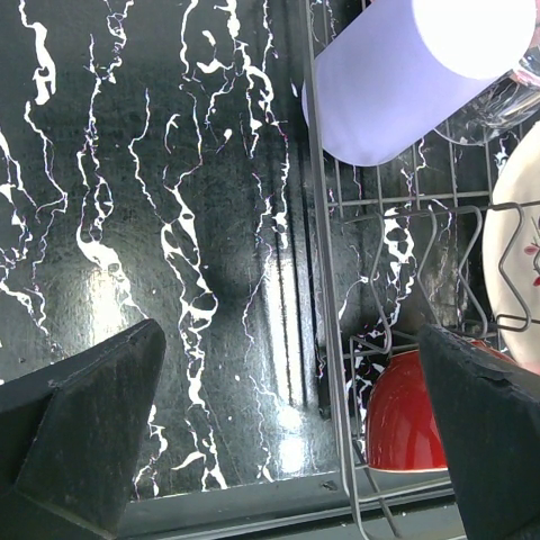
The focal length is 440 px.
- Along the gripper's pointing direction, would the dish rack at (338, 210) lie beyond a 7 centimeters advance? Answer yes or no.
= Yes
- Does reaching the dish rack mean moving the hand left or right?
= right
